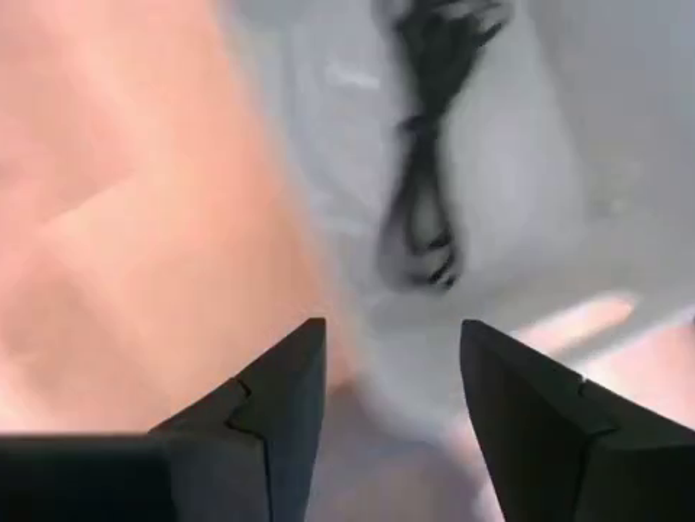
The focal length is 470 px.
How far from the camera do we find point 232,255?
0.21 meters

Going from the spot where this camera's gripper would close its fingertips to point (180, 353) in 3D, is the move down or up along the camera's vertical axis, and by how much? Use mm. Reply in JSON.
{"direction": "down", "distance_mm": 24}

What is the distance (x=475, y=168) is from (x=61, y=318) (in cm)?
19.7

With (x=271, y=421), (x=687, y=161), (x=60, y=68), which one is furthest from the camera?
(x=60, y=68)

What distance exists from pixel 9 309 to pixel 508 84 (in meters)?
0.24

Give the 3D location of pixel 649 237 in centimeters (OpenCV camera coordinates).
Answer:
(12.1, -1.0, 18.6)

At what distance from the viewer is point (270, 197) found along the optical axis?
211mm

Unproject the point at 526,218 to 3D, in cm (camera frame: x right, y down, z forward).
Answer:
(8.5, -2.0, 22.2)

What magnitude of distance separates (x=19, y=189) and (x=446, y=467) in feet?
0.76

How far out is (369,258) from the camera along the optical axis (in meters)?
0.22

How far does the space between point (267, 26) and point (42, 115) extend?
0.332ft

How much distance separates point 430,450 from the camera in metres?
0.23

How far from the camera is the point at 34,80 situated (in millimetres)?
195

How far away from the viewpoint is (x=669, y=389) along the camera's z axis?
24.4cm

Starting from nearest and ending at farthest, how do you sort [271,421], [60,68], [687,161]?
[271,421] < [687,161] < [60,68]

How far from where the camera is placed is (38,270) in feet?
0.67

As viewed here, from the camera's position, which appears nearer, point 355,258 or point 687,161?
point 687,161

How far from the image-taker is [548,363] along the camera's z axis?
82 millimetres

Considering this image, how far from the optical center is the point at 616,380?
0.788ft

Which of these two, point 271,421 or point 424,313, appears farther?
point 424,313

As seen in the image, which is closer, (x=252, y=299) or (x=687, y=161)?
(x=687, y=161)

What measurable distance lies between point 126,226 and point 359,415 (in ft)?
0.45

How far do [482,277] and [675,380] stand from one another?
122mm

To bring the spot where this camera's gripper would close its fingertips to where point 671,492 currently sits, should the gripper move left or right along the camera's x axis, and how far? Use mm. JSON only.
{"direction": "right", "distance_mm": 20}

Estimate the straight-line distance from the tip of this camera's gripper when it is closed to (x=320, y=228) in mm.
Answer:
113

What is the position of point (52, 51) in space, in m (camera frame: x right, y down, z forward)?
(-0.122, -0.086, 0.194)

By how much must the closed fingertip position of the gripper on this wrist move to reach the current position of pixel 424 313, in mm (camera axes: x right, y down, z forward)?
(25, 7, 115)
